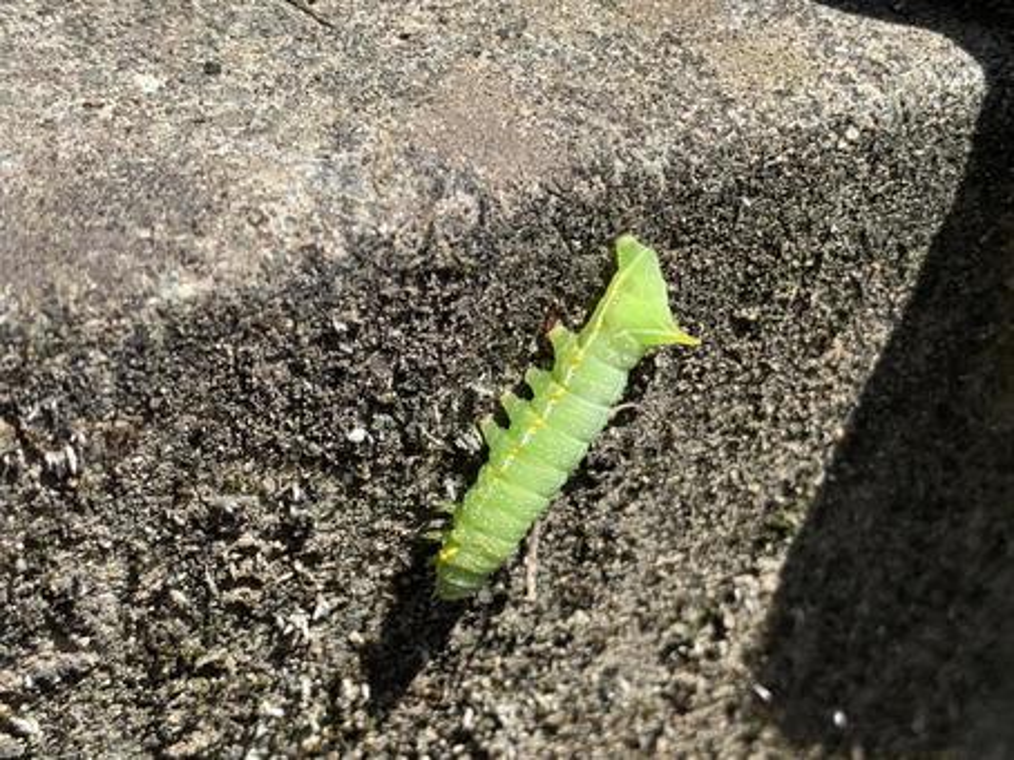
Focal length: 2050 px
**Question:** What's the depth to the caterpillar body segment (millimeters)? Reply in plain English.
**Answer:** It's roughly 265 millimeters from the lens.

